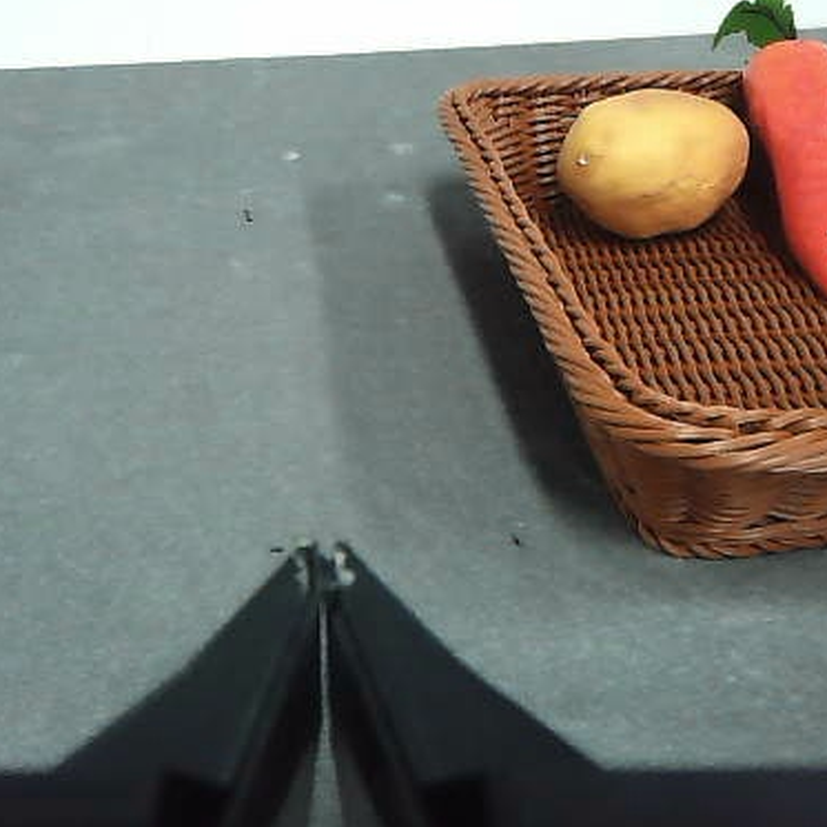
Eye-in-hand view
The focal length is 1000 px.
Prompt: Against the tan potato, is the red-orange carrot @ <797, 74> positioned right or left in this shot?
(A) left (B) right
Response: B

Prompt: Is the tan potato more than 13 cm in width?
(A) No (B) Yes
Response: A

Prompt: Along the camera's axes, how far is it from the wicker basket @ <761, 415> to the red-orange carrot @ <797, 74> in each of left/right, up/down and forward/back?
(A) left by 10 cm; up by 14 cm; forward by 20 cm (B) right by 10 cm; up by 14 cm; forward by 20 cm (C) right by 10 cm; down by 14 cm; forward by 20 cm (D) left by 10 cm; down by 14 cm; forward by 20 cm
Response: B

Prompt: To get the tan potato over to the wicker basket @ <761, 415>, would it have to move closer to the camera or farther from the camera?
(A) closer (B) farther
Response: A

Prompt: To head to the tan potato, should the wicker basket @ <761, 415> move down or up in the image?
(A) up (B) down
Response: A

